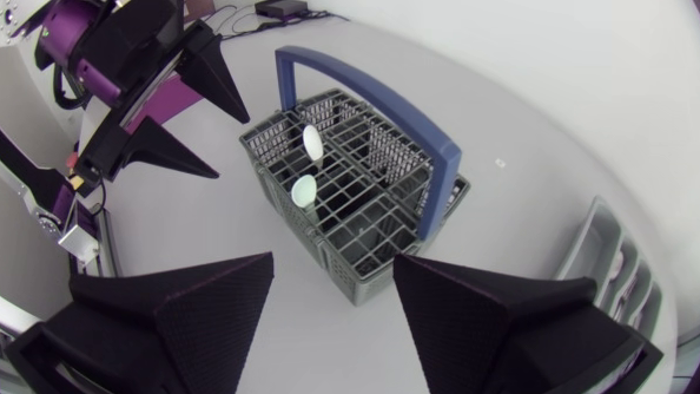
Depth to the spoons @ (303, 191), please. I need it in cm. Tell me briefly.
Close to 22.0 centimetres.

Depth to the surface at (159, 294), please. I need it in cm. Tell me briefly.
Close to 4.7 centimetres.

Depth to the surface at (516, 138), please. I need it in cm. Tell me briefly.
Close to 46.5 centimetres.

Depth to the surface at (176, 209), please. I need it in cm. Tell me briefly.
Close to 37.0 centimetres.

